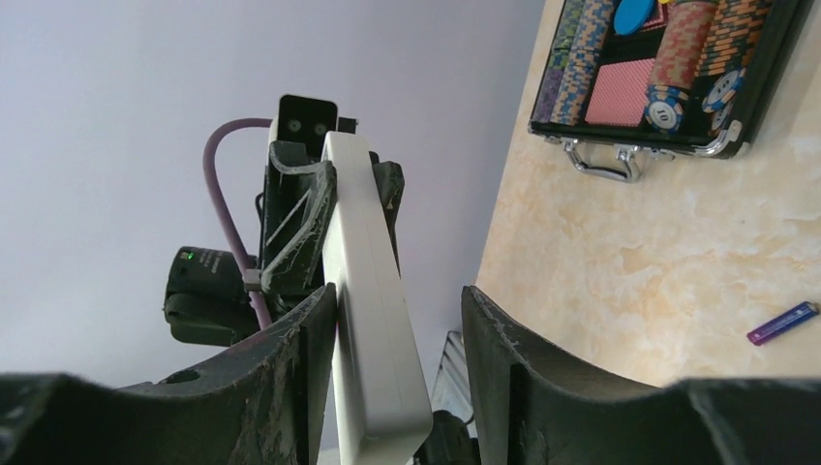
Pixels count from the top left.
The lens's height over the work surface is 33.0 centimeters.
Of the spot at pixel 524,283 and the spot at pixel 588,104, the spot at pixel 524,283 is lower.
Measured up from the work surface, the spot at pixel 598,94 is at 2.3 centimeters.
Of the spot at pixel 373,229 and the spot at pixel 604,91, the spot at pixel 604,91 is lower.
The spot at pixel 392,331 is 29.5 centimeters above the work surface.
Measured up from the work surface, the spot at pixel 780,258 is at 0.0 centimeters.
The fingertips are 28.9 centimeters off the work surface.
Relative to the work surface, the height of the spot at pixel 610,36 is 2.2 centimeters.
